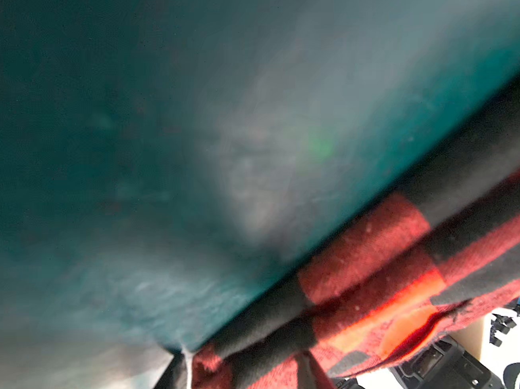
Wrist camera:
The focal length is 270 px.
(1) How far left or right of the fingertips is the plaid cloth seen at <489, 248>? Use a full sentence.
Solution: The arm's lateral step to align the jaws with the plaid cloth seen at <489, 248> is 0.063 m right.
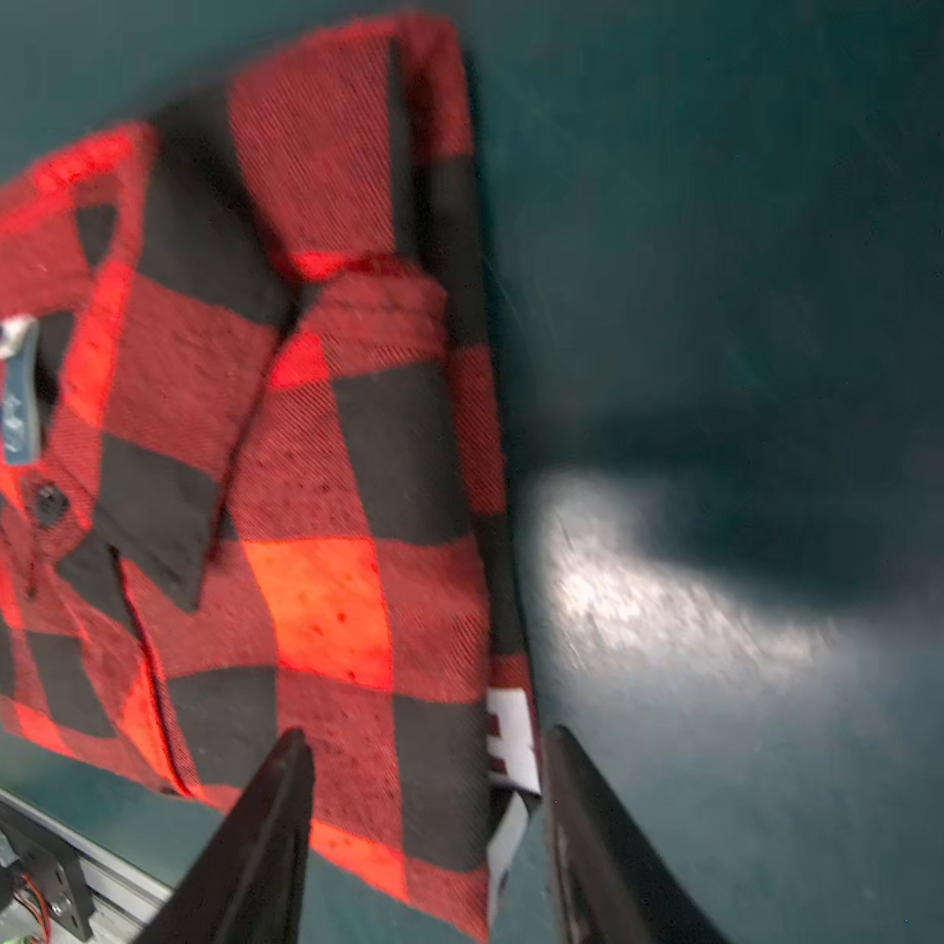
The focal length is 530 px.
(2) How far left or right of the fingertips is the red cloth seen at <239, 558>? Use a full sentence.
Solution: The arm's lateral step to align the jaws with the red cloth seen at <239, 558> is 0.045 m left.
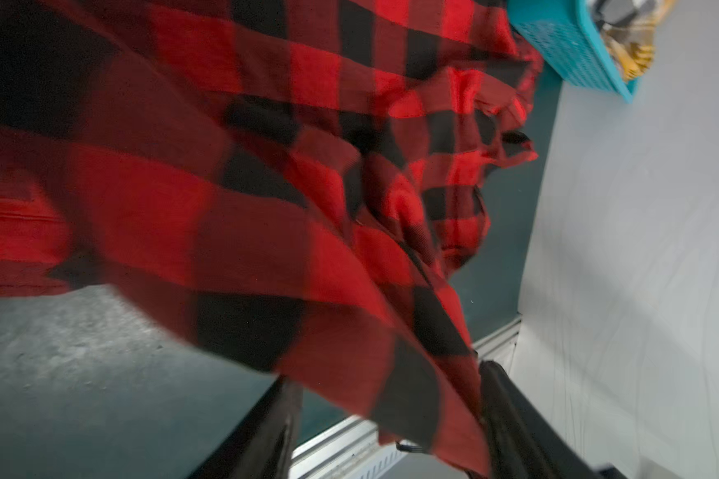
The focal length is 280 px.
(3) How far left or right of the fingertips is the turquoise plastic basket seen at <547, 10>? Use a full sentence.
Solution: The arm's lateral step to align the jaws with the turquoise plastic basket seen at <547, 10> is 0.179 m right.
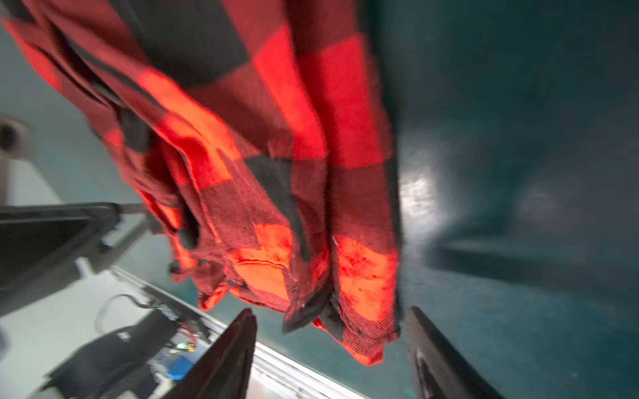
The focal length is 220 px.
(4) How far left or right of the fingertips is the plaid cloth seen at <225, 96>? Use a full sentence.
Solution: The arm's lateral step to align the jaws with the plaid cloth seen at <225, 96> is 0.039 m left.
